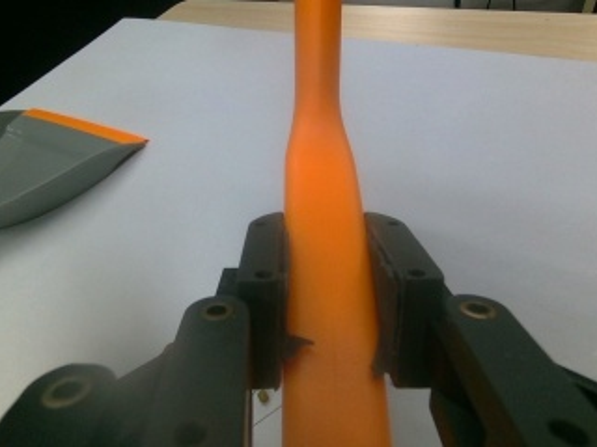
Along the viewing direction, how far away is the dustpan at x=6, y=172?
(1) 66.8 in
(2) 39.0 in
(3) 22.7 in
(4) 13.3 in
(4) 13.3 in
Does the camera see the brush at x=323, y=215 from a shorter distance than the surface at x=405, y=110?
(1) Yes
(2) No
(1) Yes
Which sits in front relative to the camera, the surface at x=538, y=144 or the surface at x=428, y=347?
(1) the surface at x=538, y=144
(2) the surface at x=428, y=347
(2) the surface at x=428, y=347
I'm wondering how far the brush at x=323, y=215 is from the dustpan at x=6, y=172.
(1) 14.0 in
(2) 34.1 in
(3) 21.8 in
(4) 9.0 in
(1) 14.0 in
please estimate depth for the surface at x=150, y=399
(1) 1.1 in
(2) 2.4 in
(3) 5.2 in
(4) 0.5 in
(2) 2.4 in
What's the z-distance of the surface at x=150, y=300 from the camera?
(1) 4.4 in
(2) 8.7 in
(2) 8.7 in
The surface at x=150, y=349 — depth?
(1) 7.9 in
(2) 11.5 in
(1) 7.9 in
